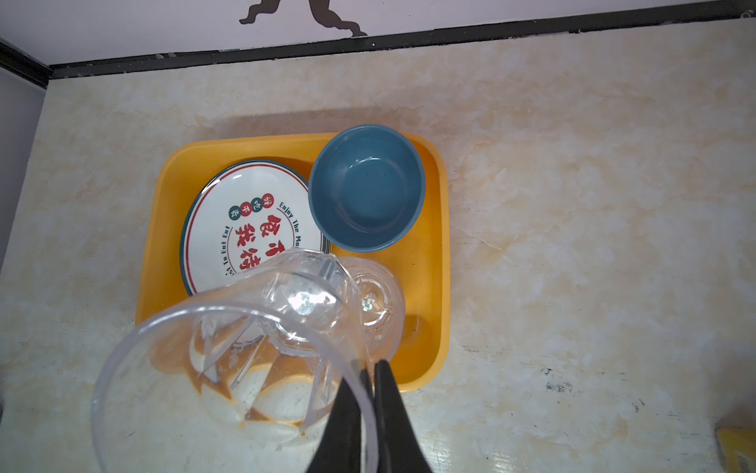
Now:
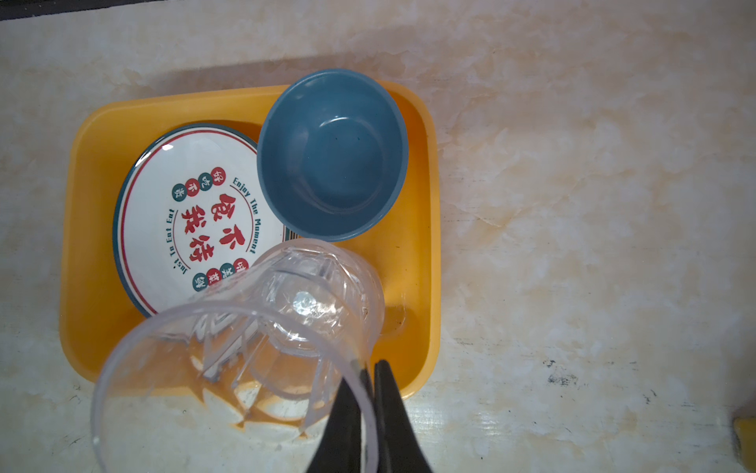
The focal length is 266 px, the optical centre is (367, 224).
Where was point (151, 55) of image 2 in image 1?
[217, 104]
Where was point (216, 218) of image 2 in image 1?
[264, 234]
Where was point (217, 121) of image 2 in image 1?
[270, 158]
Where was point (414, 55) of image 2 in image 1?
[429, 109]
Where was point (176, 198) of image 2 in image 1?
[232, 217]
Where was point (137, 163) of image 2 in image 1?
[204, 189]
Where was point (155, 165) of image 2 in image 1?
[218, 191]
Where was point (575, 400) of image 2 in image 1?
[571, 406]
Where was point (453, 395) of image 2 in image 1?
[461, 397]
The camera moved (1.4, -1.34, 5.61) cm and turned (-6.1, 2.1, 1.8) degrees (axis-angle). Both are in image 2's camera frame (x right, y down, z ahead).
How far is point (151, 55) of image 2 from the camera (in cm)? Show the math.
Same point in image 1: (217, 104)
Lens distortion: small, but non-square pixels can throw off triangulation
Depth: about 34.0 cm
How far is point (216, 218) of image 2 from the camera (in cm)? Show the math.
Same point in image 1: (264, 234)
Lens distortion: small
Corrected for the turn = (264, 234) rotated by (6.1, -2.1, -1.8) degrees = (252, 209)
Disparity in x = 252 - 216 = 36 px
Pixels from centre = 252 - 367 = -115 px
Depth = (focal length * move right - pixels from centre * move ahead) / disparity = (266 * 1.4 - (-115) * 5.61) / 36 = (372.4 - (-645.15)) / 36 = 1017.55 / 36 = 28.3 cm
